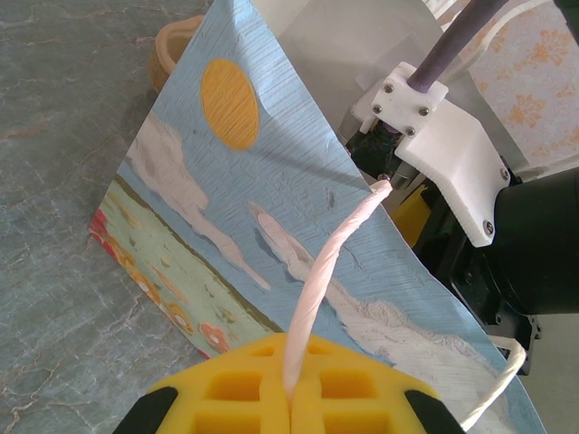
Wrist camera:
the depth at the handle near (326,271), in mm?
Around 77 mm.
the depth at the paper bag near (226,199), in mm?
Around 152 mm.
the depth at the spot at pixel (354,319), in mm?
Around 155 mm.
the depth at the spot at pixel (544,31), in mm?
Around 541 mm.
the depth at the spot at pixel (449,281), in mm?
Around 132 mm.
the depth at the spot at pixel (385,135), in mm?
Around 139 mm.
